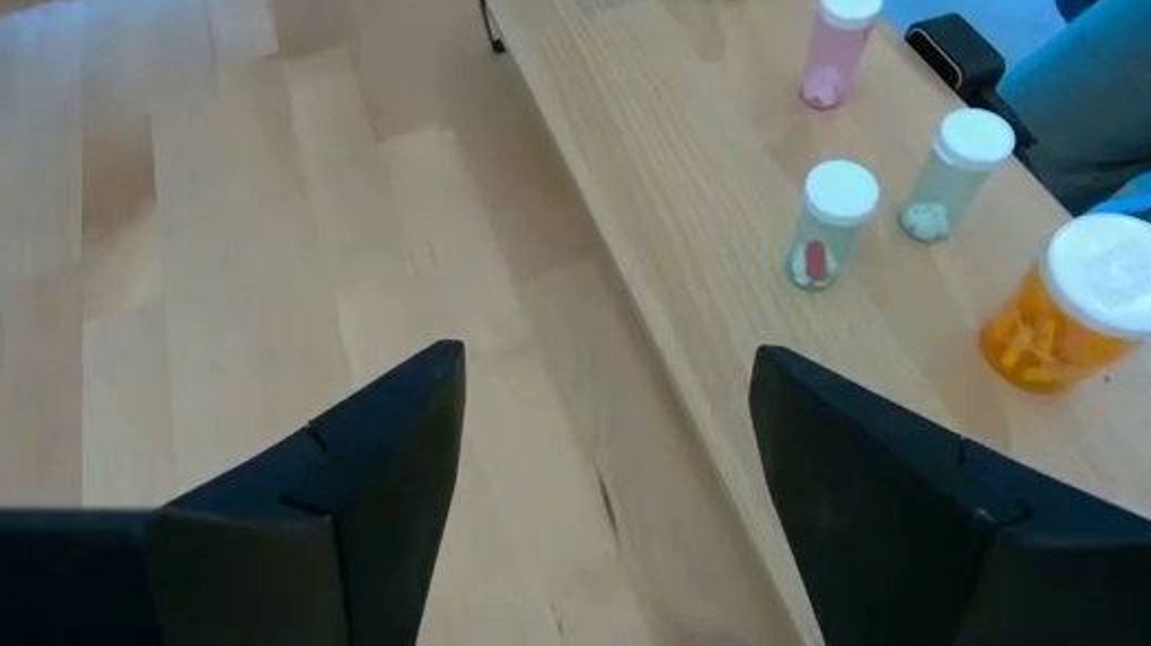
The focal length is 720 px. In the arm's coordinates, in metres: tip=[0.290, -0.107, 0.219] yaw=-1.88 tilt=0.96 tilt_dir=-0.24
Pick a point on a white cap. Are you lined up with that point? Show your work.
White cap: at (1121, 272)
Going straight down, the gripper lands at: (628, 612)
Error right in the picture ~ 0.167 m
Error up in the picture ~ 0.081 m
Picture right, in the arm's axes = (cos(yaw), sin(yaw)) = (cos(-1.88), sin(-1.88)) = (-0.304, -0.953)
Picture up, in the arm's axes = (-sin(yaw), cos(yaw)) = (0.953, -0.304)
Move = error right * picture right + error up * picture up = 0.167 * (-0.304, -0.953) + 0.081 * (0.953, -0.304) = (0.026, -0.184) m
Target = tip + move = (0.290, -0.107) + (0.026, -0.184) = (0.316, -0.291) m
Length of the move = sqrt(0.026**2 + (-0.184)**2) = 0.186 m
Lined up (within 0.02 m)? 0.186 >= 0.02, so no
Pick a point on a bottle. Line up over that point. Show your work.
Bottle: at (973, 146)
Going straight down, the gripper lands at: (628, 612)
Error right in the picture ~ 0.141 m
Error up in the picture ~ 0.141 m
Picture right, in the arm's axes = (cos(yaw), sin(yaw)) = (cos(-1.88), sin(-1.88)) = (-0.304, -0.953)
Picture up, in the arm's axes = (-sin(yaw), cos(yaw)) = (0.953, -0.304)
Move = error right * picture right + error up * picture up = 0.141 * (-0.304, -0.953) + 0.141 * (0.953, -0.304) = (0.092, -0.177) m
Target = tip + move = (0.290, -0.107) + (0.092, -0.177) = (0.382, -0.284) m
Length of the move = sqrt(0.092**2 + (-0.177)**2) = 0.199 m
Lined up before the move (within 0.02 m)? 0.199 >= 0.02, so no
